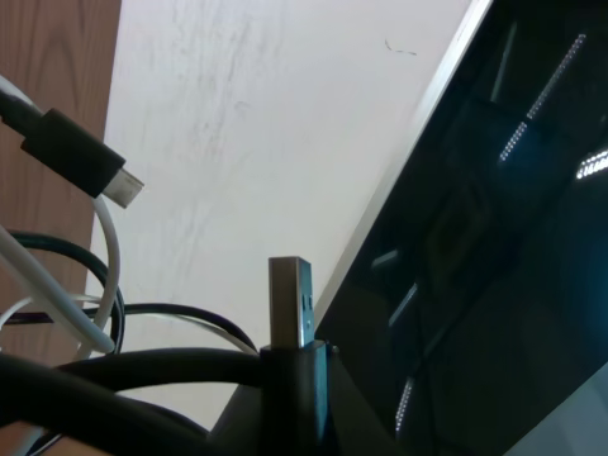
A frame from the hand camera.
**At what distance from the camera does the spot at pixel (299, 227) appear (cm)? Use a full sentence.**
Relative to the camera, the spot at pixel (299, 227) sits at a depth of 56.1cm.

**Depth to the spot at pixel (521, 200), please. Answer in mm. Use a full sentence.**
The distance between the lens and the spot at pixel (521, 200) is 1370mm.

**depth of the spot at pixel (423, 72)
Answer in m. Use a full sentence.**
The spot at pixel (423, 72) is at a depth of 0.449m.

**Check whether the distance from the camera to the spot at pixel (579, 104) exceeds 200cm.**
no

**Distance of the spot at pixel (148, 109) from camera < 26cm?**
no

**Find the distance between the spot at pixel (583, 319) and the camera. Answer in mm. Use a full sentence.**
The range from the camera to the spot at pixel (583, 319) is 1556mm.

